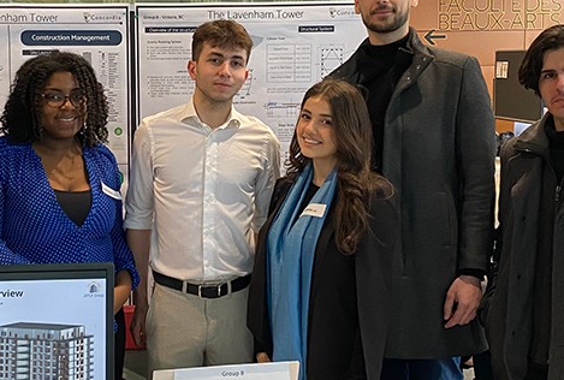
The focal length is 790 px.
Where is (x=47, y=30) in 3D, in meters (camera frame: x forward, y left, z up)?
(3.49, 1.05, 0.71)

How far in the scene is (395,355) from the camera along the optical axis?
232 cm

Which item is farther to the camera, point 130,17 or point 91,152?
point 130,17

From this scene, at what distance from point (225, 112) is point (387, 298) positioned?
0.83 meters

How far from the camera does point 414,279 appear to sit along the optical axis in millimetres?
2319

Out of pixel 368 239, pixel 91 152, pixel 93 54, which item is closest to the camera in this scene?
pixel 368 239

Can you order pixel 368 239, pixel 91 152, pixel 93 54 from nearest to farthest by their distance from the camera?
pixel 368 239 < pixel 91 152 < pixel 93 54

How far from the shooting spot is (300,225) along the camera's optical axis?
7.01ft

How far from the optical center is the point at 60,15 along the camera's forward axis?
348 cm

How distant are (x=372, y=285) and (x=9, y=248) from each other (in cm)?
106

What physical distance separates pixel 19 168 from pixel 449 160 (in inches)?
49.7

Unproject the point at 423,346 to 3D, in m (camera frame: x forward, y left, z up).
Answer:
(2.32, -0.41, -0.46)

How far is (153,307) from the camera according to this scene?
2.52m

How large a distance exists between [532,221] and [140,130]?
4.07ft

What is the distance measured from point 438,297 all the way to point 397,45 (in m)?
0.77

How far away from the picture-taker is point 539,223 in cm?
210

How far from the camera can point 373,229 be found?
2072 mm

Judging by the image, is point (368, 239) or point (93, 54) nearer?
point (368, 239)

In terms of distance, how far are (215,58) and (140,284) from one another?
0.79 metres

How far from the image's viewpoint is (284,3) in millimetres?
3597

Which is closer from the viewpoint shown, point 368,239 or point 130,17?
point 368,239

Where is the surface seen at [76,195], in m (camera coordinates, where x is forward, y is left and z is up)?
(2.33, 0.61, -0.02)

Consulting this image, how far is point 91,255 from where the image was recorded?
2.32 meters
